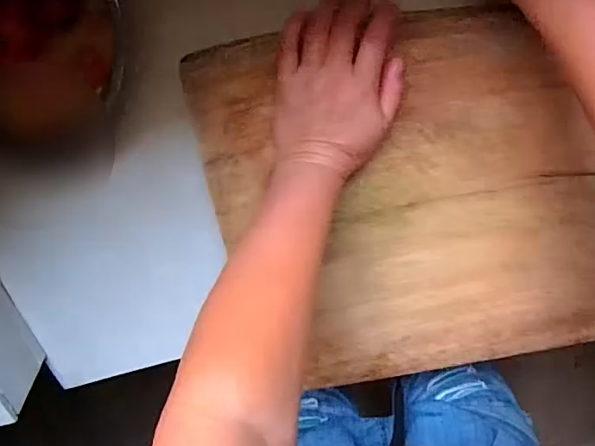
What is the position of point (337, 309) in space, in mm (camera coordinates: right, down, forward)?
(39, 85, 518)

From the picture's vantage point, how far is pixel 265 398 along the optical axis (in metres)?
0.278

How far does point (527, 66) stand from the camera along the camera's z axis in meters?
0.395

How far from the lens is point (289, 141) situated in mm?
407

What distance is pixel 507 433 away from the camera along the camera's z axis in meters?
0.556

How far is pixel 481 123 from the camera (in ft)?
1.409

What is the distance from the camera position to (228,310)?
303 millimetres

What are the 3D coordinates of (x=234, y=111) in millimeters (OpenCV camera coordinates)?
(-55, -92, 431)

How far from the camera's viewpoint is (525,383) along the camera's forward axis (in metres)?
1.396

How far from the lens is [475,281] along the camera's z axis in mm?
497

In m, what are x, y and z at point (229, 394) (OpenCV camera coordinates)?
(-0.037, 0.084, 0.261)

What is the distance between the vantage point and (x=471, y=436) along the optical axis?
561mm
